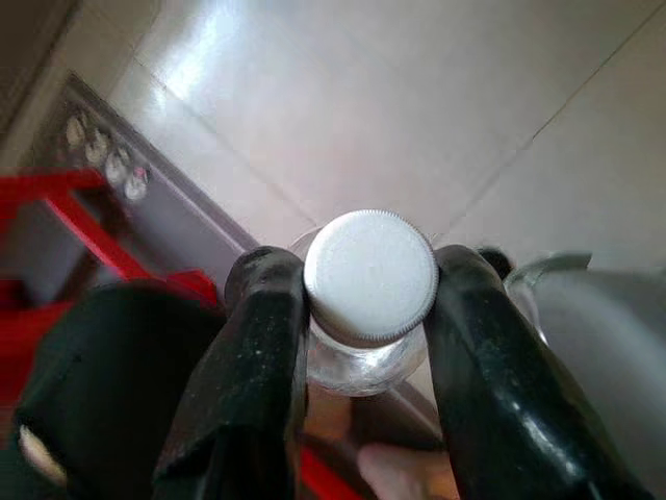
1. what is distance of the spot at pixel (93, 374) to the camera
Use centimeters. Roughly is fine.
Approximately 26 cm.
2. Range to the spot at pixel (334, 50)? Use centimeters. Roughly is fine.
64 cm from the camera.
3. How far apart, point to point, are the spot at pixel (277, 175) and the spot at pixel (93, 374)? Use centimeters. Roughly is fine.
It comes to 47 cm.
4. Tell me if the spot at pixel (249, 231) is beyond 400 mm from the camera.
Yes.
